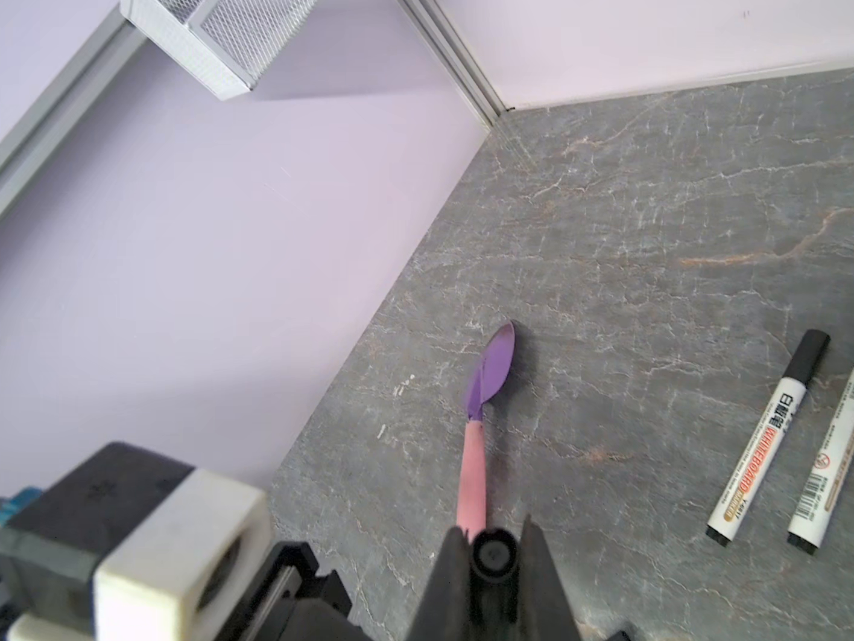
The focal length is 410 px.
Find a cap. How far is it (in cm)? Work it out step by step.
Location: (815, 340)
Endpoints: (795, 379), (819, 331)
Apparent size = √((819 − 795)² + (379 − 331)²) = 54 px
Actual size ≈ 3.3 cm
Distance = focal length × actual size / apparent size = 410 × 3.3 / 54 = 25.1 cm
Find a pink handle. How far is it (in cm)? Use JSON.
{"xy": [473, 473], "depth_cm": 34.3}
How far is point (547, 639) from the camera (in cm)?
6.5
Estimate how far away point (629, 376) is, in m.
0.322
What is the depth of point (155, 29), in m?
0.374
